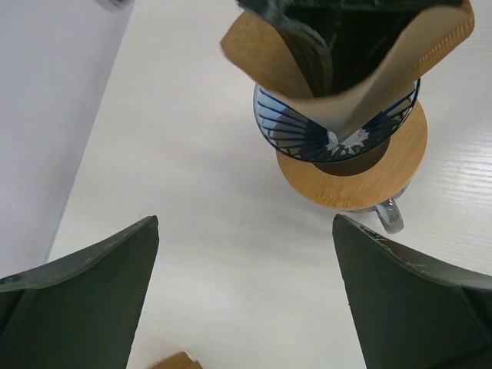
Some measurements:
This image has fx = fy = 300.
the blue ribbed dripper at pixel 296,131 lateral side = right
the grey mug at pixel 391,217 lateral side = right
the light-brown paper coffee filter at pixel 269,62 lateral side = right
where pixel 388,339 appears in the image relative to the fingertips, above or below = below
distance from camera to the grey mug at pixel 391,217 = 256 mm
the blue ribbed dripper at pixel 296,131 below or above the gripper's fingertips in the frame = above
